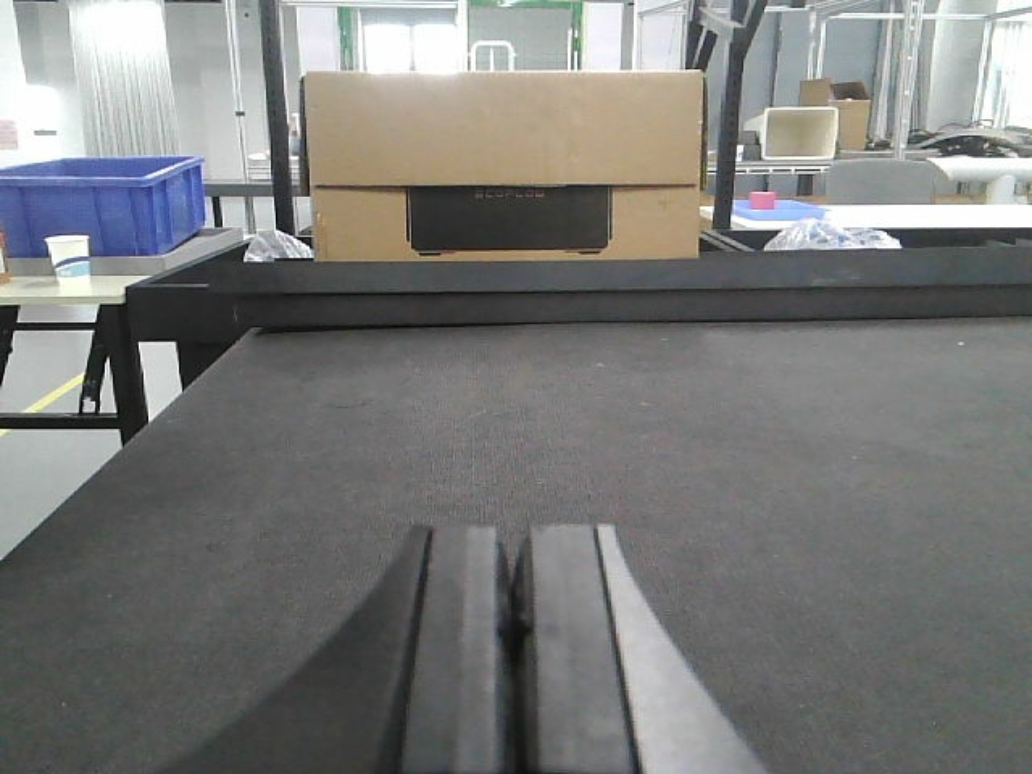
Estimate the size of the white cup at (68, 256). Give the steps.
Physical span ≈ 6.8 cm
Edges: (67, 235), (69, 278)
Apparent span = √((69 - 67)² + (278 - 235)²) = 43 px
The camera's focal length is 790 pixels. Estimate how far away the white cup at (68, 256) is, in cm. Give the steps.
Distance from the camera = focal length · physical span / apparent span = 790 · 6.8 / 43 = 124.9 cm
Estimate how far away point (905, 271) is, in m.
1.001
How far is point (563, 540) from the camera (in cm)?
10.2
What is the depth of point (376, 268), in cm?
86.7
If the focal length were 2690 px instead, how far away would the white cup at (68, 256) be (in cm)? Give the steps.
Distance from the camera = focal length · physical span / apparent span = 2690 · 6.8 / 43 = 425.4 cm
